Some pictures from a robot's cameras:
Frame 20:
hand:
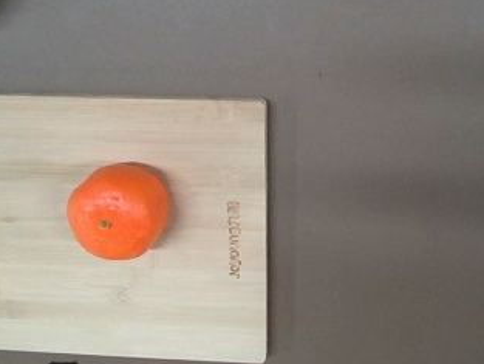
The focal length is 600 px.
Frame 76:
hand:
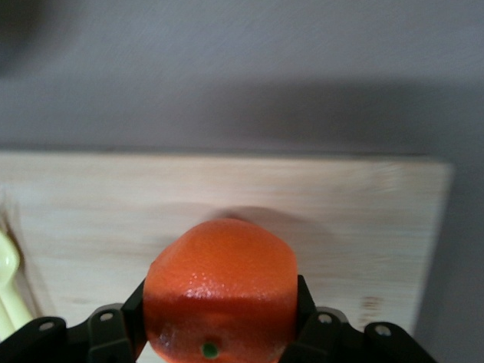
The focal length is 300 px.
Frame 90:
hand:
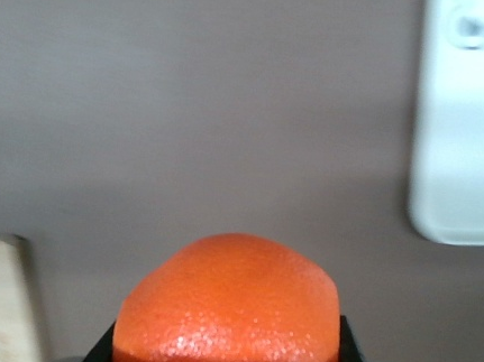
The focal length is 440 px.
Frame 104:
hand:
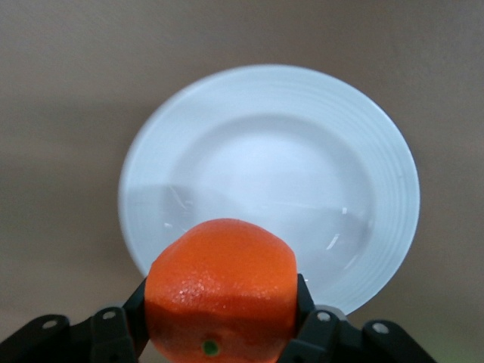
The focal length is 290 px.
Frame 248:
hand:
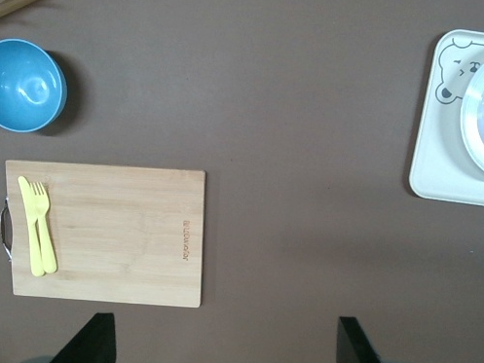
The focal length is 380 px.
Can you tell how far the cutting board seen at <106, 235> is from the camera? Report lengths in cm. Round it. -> The depth is 64 cm.
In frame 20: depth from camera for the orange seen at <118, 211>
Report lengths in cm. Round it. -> 46 cm, roughly.
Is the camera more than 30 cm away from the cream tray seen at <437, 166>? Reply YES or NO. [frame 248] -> YES
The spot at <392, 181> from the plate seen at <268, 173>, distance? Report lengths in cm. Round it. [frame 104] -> I'd say 9 cm.
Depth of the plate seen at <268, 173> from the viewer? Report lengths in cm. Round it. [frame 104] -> Around 22 cm.
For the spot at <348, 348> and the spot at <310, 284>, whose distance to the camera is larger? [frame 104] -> The spot at <310, 284>, by depth.
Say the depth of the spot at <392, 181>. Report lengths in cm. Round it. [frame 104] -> It's 21 cm away.
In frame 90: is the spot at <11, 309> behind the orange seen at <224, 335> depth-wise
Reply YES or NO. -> YES
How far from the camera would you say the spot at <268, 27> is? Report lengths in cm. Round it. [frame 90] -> About 33 cm.
